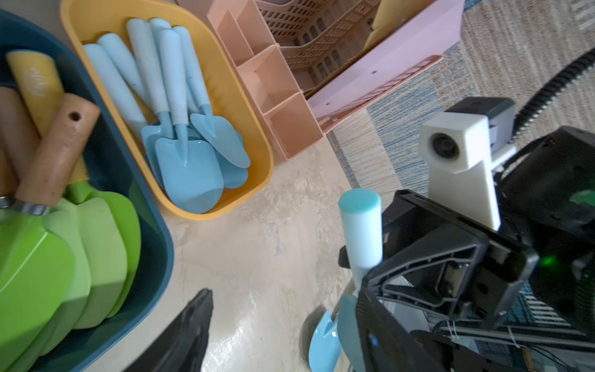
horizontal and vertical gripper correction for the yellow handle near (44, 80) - left 19.7 cm, up 8.0 cm
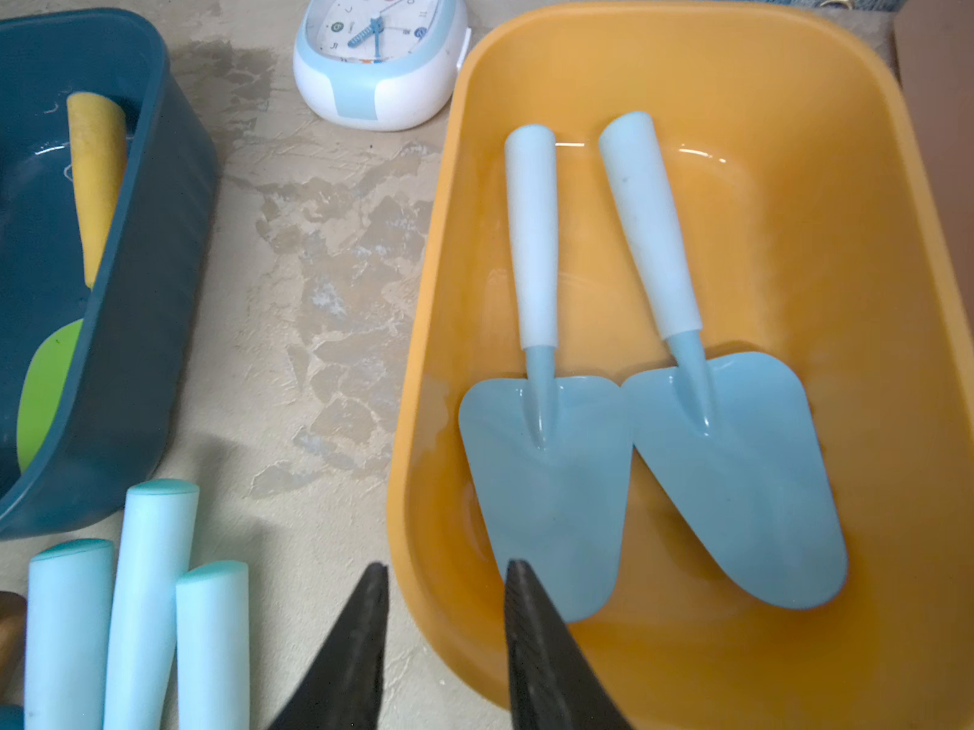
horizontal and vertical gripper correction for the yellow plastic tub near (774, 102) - right 15.0 cm, up 10.3 cm
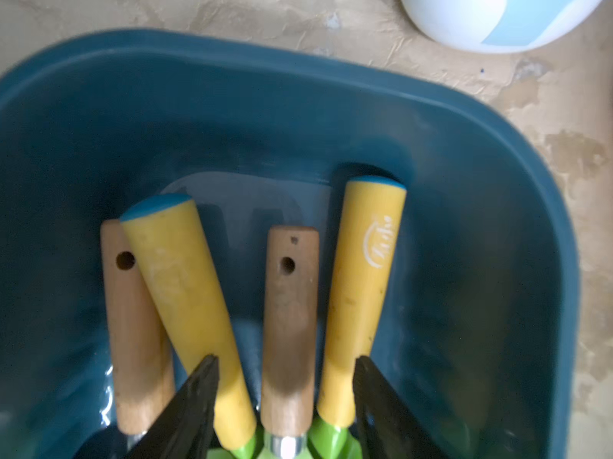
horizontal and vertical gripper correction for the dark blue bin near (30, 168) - left 7.0 cm, up 6.9 cm
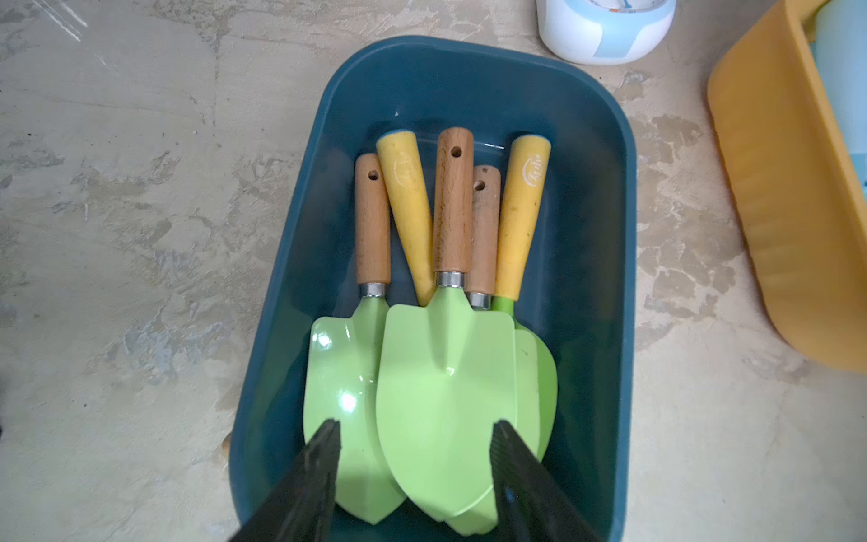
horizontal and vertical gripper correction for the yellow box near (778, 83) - right 21.3 cm, up 9.6 cm
